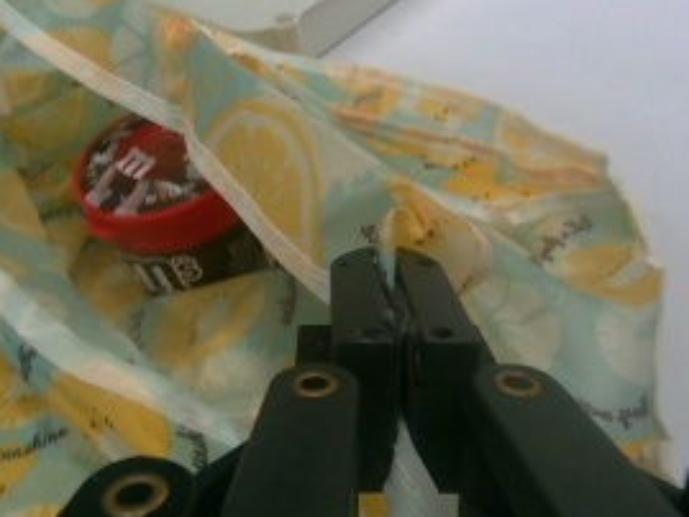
Ranking the surface at column 131, row 206 and the surface at column 482, row 60 by depth, the farther comes out as the surface at column 482, row 60.
Straight-line distance, the surface at column 608, row 513 to the surface at column 603, row 344: 6 in.
The estimated depth of the surface at column 341, row 180 from the camera is 5 in.
The nearer to the camera, of the surface at column 603, row 344 and the surface at column 608, row 513, is the surface at column 608, row 513.
Of the surface at column 372, row 98 and the surface at column 270, row 431, the one nearer the lens is the surface at column 270, row 431.
Between the surface at column 270, row 431 and the surface at column 341, row 180, the distance is 3 in.
The surface at column 372, row 98 and the surface at column 131, row 206 sit about 5 in from each other.
